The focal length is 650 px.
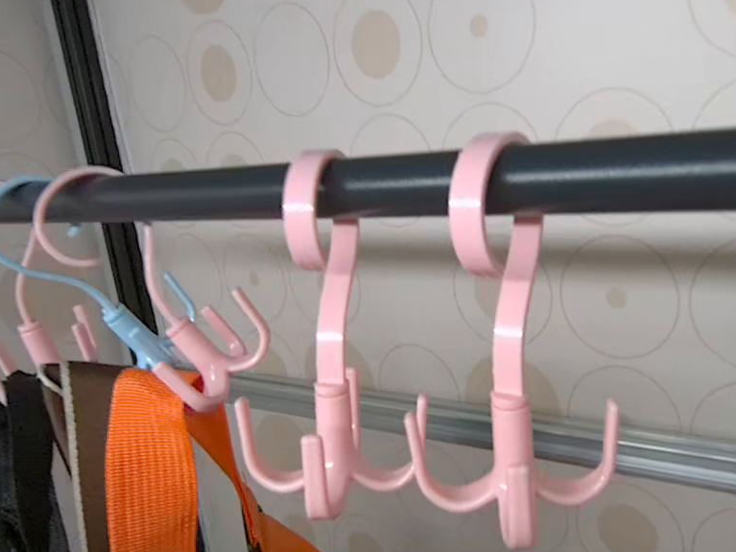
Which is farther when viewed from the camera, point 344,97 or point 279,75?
point 279,75

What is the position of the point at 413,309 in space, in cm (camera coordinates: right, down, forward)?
(5.1, 3.3, 66.7)

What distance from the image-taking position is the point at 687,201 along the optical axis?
0.483 feet

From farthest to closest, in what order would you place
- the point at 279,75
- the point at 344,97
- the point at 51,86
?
the point at 51,86 → the point at 279,75 → the point at 344,97

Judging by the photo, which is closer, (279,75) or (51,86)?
(279,75)

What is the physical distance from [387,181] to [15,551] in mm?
320

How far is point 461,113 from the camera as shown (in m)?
0.579

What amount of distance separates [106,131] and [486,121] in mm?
541

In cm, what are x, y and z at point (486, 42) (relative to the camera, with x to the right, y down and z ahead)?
(10.5, -18.6, 54.7)

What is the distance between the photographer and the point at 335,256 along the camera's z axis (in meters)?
0.221

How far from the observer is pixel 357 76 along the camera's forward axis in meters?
0.639

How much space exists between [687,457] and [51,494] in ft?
1.513

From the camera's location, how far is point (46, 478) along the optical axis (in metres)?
0.368

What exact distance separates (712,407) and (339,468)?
412mm

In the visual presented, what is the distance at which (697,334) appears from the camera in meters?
0.498

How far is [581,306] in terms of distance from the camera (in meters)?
0.553

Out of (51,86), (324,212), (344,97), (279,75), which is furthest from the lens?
(51,86)

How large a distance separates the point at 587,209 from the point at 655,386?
42.9cm

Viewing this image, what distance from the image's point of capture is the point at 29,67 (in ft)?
2.752

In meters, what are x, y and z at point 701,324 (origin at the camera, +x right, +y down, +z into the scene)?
(0.274, 0.037, 0.493)

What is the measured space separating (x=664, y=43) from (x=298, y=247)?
1.264 ft

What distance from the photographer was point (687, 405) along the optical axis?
0.516 m
